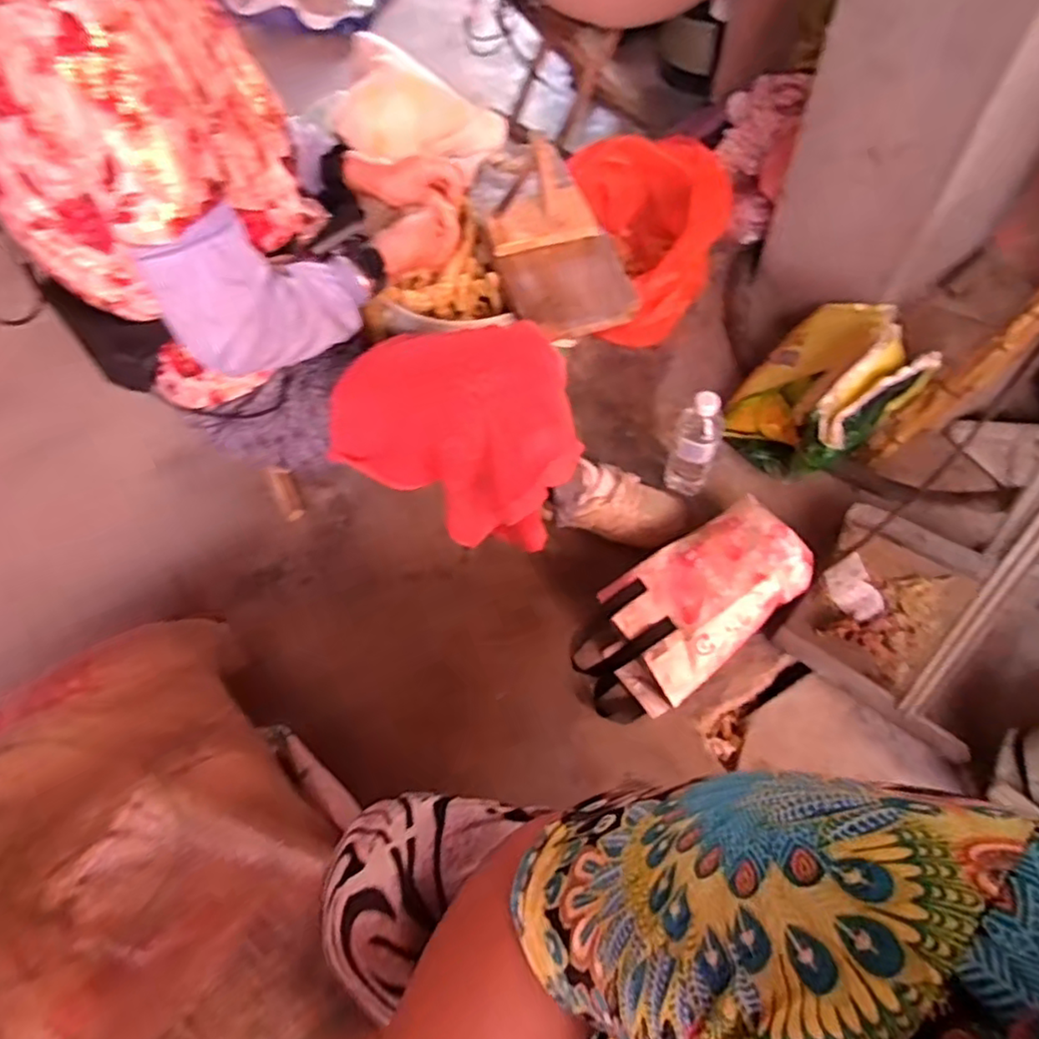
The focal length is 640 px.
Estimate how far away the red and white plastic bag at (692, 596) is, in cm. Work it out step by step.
Opposite edges: (590, 699), (791, 528)
Real span ≈ 36.6 cm
Span in the image = √((791 - 590)² + (699 - 528)²) = 264 px
Depth = focal length × real span / span in the image = 640 × 36.6 / 264 = 88.7 cm
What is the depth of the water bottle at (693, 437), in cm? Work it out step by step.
Opposite edges: (712, 392), (678, 494)
Real span ≈ 16.3 cm
Span in the image = √((712 - 678)² + (494 - 392)²) = 108 px
Depth = focal length × real span / span in the image = 640 × 16.3 / 108 = 96.6 cm
